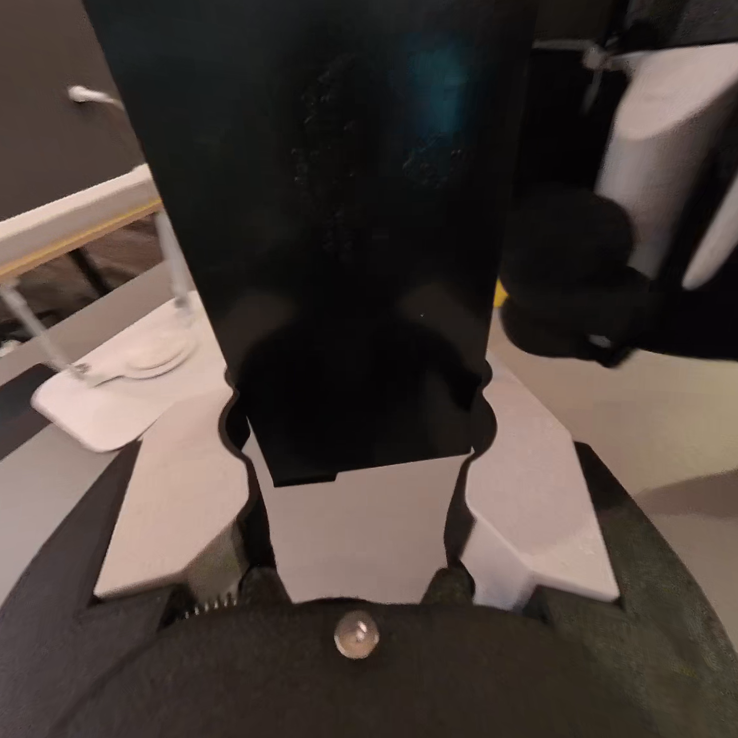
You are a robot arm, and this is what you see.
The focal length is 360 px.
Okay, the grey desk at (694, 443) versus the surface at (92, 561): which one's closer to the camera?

Going with the surface at (92, 561).

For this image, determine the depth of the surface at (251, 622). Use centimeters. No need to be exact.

Approximately 5 centimeters.

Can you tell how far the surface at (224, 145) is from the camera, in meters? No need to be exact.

0.07 meters from the camera.

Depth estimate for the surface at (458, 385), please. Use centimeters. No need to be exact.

Approximately 11 centimeters.

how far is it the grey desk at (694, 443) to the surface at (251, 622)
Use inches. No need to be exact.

They're about 14 inches apart.

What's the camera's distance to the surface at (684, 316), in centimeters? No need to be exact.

Depth: 12 centimeters.

